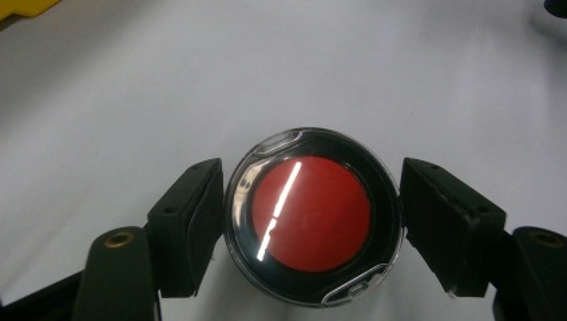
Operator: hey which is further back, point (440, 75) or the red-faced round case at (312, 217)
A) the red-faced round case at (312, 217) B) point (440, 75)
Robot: B
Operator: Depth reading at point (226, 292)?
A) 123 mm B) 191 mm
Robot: A
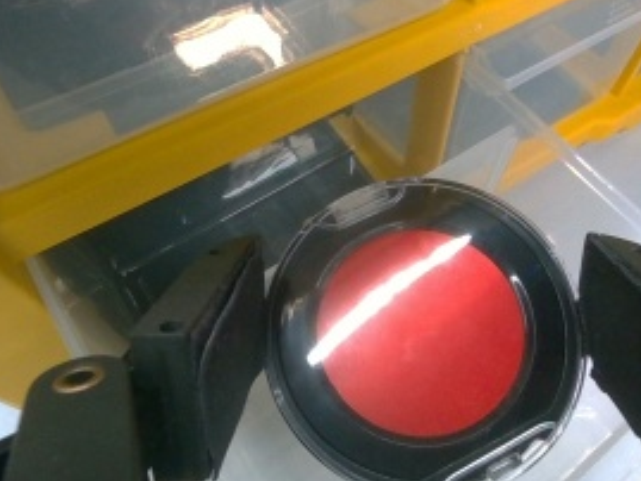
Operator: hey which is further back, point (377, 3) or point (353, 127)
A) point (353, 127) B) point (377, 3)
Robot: A
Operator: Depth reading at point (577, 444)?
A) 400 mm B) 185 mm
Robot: B
